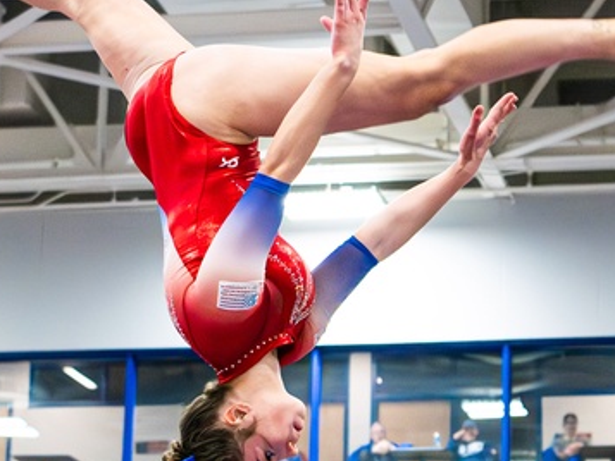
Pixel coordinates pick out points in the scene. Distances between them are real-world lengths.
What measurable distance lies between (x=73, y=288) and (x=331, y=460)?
10.9ft

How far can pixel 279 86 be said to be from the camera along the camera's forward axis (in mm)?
5081

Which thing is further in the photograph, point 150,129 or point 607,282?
point 607,282

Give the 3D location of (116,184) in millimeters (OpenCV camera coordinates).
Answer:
(-1921, -459, 18763)

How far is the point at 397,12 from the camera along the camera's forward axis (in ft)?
45.4

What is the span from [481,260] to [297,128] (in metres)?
14.6

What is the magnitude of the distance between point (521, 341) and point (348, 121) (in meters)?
14.1

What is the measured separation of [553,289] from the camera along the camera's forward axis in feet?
62.4

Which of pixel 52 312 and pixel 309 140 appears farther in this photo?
pixel 52 312

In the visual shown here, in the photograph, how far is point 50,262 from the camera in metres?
20.1

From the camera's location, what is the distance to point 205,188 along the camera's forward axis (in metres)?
5.20

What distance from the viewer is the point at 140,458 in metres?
19.9

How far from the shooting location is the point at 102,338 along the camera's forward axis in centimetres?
1975

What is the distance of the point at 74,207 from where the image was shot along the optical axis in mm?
20001

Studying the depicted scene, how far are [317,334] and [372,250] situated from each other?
314mm

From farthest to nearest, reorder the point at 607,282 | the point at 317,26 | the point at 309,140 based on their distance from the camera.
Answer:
the point at 607,282 → the point at 317,26 → the point at 309,140

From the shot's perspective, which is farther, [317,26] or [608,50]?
[317,26]

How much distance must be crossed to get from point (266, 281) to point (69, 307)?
14.9m

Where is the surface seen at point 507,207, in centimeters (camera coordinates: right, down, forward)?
(205, -24, 1933)

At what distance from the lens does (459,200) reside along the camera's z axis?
19.5 m

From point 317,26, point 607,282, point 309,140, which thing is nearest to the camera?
point 309,140

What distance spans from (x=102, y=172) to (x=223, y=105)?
13448mm

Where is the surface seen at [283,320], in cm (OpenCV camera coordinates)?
(-7, 26, 532)
